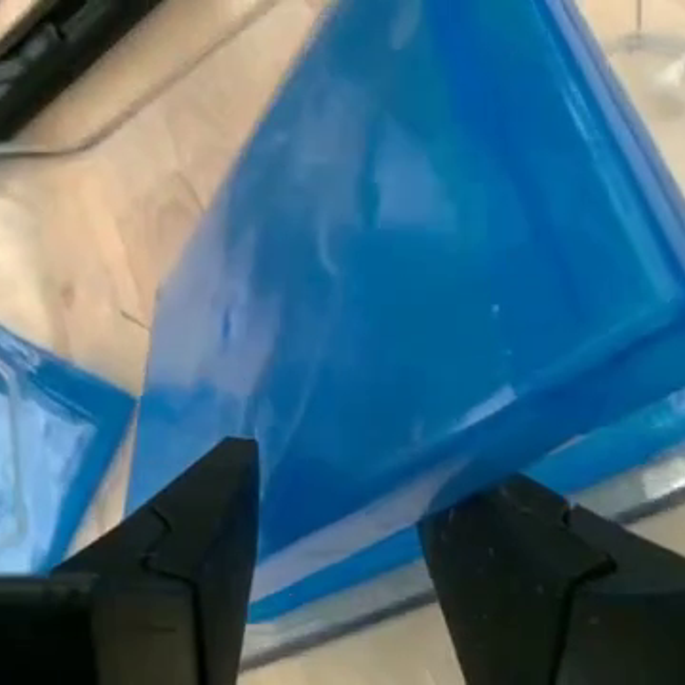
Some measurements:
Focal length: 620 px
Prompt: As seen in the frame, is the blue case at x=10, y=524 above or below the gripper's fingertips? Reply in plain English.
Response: In the frame, the blue case at x=10, y=524 is below the gripper's fingertips.

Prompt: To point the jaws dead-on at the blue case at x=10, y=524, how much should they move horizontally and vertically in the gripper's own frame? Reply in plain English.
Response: Before approaching the blue case at x=10, y=524, the arm must first move 12.4 cm to the left and 10.7 cm down.

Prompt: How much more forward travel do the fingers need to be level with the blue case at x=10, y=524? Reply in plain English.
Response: The forward distance from the fingertips along the gripper's pointing direction to the blue case at x=10, y=524 is 12.3 cm.

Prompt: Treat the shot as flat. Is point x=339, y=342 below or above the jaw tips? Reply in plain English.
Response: In the shot, point x=339, y=342 is above the jaw tips.

